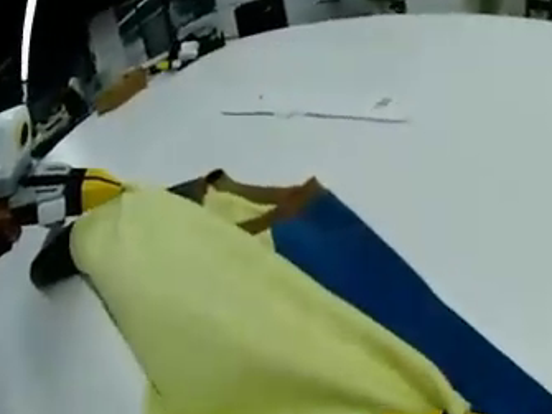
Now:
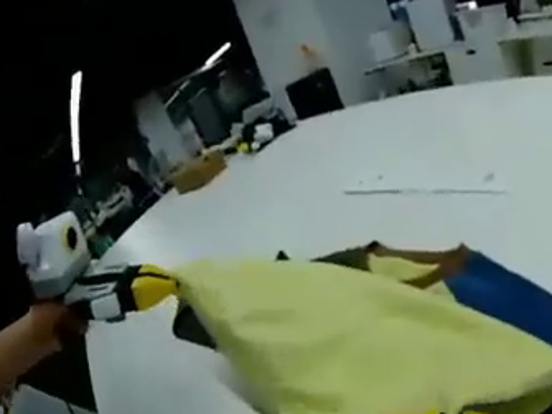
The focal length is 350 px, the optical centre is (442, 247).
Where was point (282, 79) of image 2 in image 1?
[233, 1]
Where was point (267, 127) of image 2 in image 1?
[193, 45]
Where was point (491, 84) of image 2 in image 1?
[437, 17]
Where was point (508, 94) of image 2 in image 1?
[452, 29]
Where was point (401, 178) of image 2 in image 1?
[289, 100]
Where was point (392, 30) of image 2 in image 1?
out of view
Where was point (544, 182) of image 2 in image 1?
[457, 117]
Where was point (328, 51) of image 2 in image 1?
out of view
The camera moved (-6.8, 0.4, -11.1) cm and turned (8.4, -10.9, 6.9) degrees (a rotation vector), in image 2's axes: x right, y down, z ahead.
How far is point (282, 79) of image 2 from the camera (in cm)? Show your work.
In image 1: (233, 1)
Lens distortion: too large to triangulate
Depth: about 277.4 cm
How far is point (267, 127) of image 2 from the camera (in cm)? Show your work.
In image 1: (193, 45)
Lens distortion: too large to triangulate
Depth: about 119.9 cm
